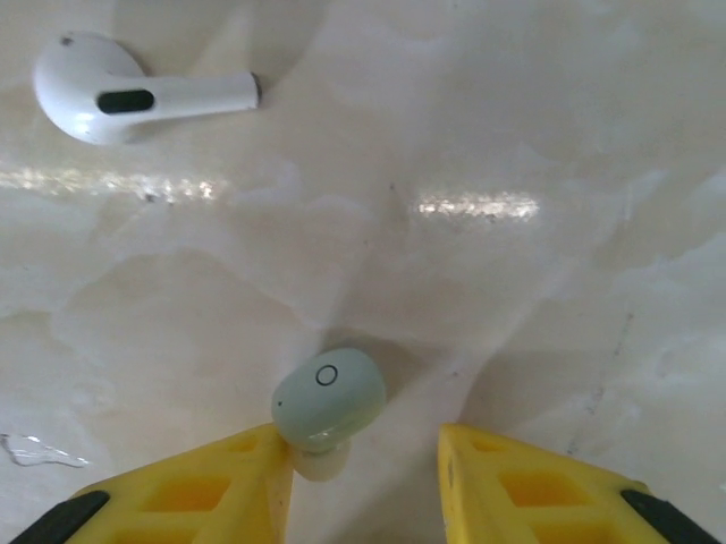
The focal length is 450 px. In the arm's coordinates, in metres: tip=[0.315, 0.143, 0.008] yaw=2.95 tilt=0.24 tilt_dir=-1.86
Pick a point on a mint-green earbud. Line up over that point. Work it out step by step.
Mint-green earbud: at (329, 396)
Spot straight below the gripper: (366, 442)
Offset right in the image ≈ -0.007 m
Offset up in the image ≈ 0.017 m
Image right, in the arm's axes = (cos(yaw), sin(yaw)) = (cos(2.95), sin(2.95)) = (-0.982, 0.190)
Image up, in the arm's axes = (-sin(yaw), cos(yaw)) = (-0.190, -0.982)
Move = offset right × image right + offset up × image up = -0.007 × (-0.982, 0.190) + 0.017 × (-0.190, -0.982) = (0.004, -0.018) m
Goal = tip + move = (0.315, 0.143) + (0.004, -0.018) = (0.319, 0.125) m
Length of the move = √(0.004² + (-0.018)²) = 0.018 m
Lined up to begin with (within 0.02 m)? 0.018 < 0.02, so yes
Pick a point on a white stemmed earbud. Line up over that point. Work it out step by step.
White stemmed earbud: at (125, 98)
Spot straight below the gripper: (366, 442)
Offset right in the image ≈ -0.036 m
Offset up in the image ≈ 0.066 m
Image right, in the arm's axes = (cos(yaw), sin(yaw)) = (cos(2.95), sin(2.95)) = (-0.982, 0.190)
Image up, in the arm's axes = (-sin(yaw), cos(yaw)) = (-0.190, -0.982)
Move = offset right × image right + offset up × image up = -0.036 × (-0.982, 0.190) + 0.066 × (-0.190, -0.982) = (0.023, -0.072) m
Goal = tip + move = (0.315, 0.143) + (0.023, -0.072) = (0.338, 0.071) m
Length of the move = √(0.023² + (-0.072)²) = 0.076 m
Lined up to begin with (within 0.02 m)? 0.076 ≥ 0.02, so no
